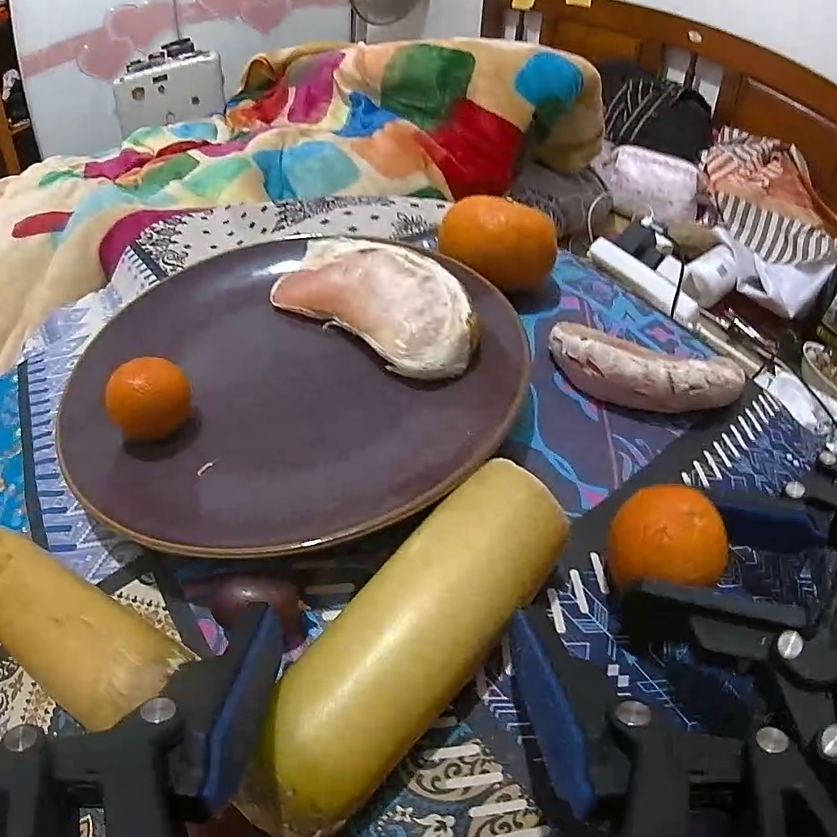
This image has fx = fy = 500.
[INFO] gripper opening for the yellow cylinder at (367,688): 33 mm
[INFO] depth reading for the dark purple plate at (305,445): 176 mm
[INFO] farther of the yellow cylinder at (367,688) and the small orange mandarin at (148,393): The small orange mandarin
